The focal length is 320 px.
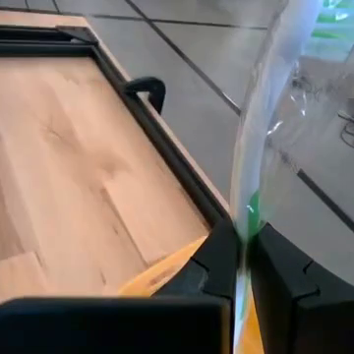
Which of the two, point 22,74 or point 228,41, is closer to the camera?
point 22,74

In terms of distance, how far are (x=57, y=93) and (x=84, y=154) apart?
14.0cm

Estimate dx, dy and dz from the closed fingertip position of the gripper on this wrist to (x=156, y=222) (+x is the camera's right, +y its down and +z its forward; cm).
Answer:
(-4.5, 3.5, 27.5)

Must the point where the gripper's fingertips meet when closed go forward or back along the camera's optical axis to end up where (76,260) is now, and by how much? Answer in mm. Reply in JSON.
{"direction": "forward", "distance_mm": 222}

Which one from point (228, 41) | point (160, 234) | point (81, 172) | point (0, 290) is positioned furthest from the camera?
point (228, 41)

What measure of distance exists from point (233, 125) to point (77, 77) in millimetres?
1723

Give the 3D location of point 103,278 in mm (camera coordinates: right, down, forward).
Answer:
(-70, 99, 320)

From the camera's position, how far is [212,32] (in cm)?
330.7

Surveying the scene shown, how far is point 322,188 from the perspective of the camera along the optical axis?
1920 mm

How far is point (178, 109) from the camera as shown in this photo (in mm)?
2138

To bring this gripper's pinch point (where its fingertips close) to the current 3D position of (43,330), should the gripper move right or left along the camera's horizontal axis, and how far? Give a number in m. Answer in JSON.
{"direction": "left", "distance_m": 0.037}

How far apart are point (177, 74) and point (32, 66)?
204.6 centimetres

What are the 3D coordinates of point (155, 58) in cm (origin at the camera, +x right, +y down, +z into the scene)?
(-16.0, -94.7, 258.2)

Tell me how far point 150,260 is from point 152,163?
155mm

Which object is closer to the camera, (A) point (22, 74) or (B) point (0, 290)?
(B) point (0, 290)

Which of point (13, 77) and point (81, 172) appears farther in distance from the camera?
point (13, 77)

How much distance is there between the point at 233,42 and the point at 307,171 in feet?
6.185

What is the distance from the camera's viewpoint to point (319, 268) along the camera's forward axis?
0.066 meters

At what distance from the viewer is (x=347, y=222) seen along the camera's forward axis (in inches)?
68.93

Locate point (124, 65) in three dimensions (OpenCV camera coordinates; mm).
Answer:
(-373, -813, 2376)

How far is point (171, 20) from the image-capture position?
10.703ft

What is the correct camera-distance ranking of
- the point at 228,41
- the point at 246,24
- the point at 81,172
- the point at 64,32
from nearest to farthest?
1. the point at 81,172
2. the point at 64,32
3. the point at 228,41
4. the point at 246,24

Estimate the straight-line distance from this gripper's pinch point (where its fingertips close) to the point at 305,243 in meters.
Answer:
1.629

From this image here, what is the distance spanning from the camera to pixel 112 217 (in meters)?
0.374

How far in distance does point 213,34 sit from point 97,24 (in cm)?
119.8

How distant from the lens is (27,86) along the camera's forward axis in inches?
20.09

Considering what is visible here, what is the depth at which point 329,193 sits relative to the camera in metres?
1.904
